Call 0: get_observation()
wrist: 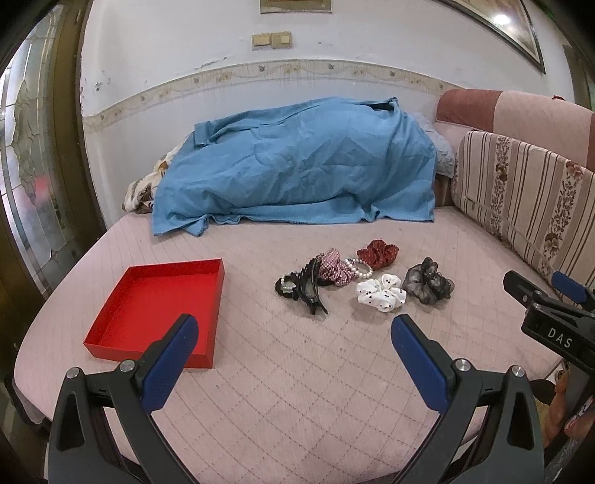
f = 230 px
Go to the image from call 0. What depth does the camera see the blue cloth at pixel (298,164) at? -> ~65.2cm
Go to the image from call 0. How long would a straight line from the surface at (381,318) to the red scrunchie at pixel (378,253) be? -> ~15.7cm
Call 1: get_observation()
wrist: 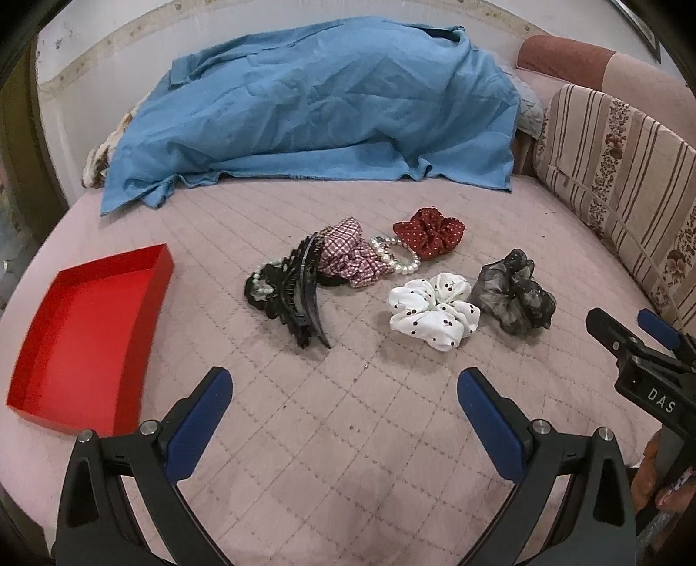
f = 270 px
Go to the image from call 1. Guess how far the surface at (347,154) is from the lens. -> ~48.2cm
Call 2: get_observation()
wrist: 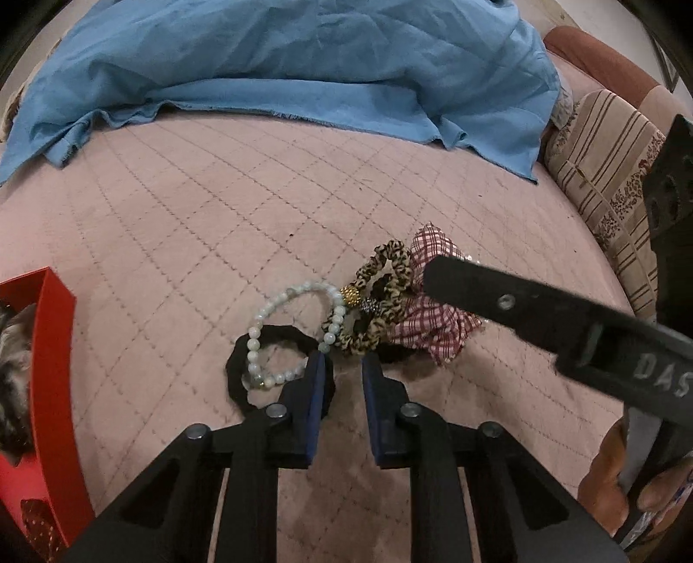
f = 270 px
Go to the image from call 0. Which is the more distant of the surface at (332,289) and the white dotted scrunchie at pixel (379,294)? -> The surface at (332,289)
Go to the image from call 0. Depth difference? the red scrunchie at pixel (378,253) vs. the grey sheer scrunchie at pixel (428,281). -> ~10.5cm
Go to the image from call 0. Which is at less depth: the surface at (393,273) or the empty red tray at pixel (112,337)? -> The empty red tray at pixel (112,337)
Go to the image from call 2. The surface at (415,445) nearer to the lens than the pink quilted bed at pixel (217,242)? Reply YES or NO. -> YES
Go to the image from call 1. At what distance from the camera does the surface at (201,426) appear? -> ~7.5cm
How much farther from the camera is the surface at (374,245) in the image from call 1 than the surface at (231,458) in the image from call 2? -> 23.3cm
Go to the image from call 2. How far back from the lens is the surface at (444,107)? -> ~33.6cm
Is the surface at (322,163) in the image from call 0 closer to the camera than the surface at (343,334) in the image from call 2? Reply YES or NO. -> NO
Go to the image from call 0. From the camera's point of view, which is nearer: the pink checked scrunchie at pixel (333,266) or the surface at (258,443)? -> The surface at (258,443)
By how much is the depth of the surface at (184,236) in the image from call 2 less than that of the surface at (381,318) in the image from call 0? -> 19.8cm
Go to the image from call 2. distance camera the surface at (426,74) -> ~26.8cm
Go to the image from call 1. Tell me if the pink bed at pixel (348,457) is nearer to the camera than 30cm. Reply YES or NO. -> YES
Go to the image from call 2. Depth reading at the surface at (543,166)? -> ~51.0cm
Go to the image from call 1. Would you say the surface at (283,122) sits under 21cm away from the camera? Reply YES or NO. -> NO
